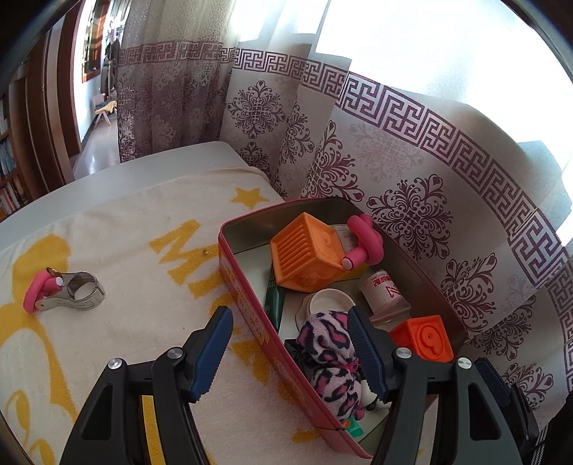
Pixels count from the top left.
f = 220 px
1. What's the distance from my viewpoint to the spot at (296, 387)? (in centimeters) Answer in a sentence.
The spot at (296, 387) sits 14.4 centimeters from the camera.
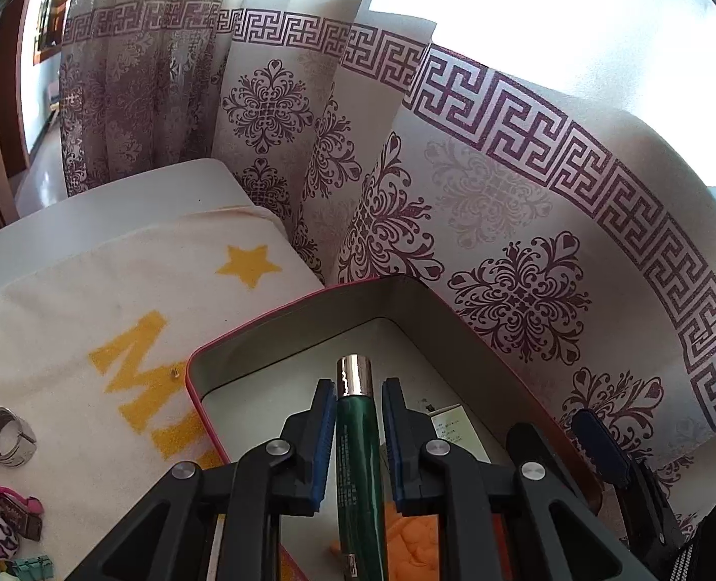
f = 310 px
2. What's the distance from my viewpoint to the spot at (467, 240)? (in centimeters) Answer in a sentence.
The spot at (467, 240) sits 20.4 centimeters from the camera.
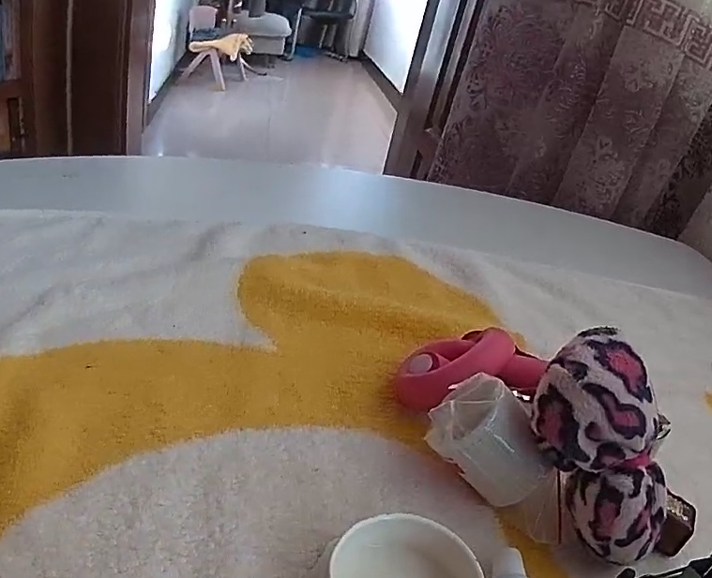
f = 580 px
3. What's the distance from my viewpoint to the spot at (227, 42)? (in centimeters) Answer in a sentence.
The spot at (227, 42) sits 312.3 centimeters from the camera.
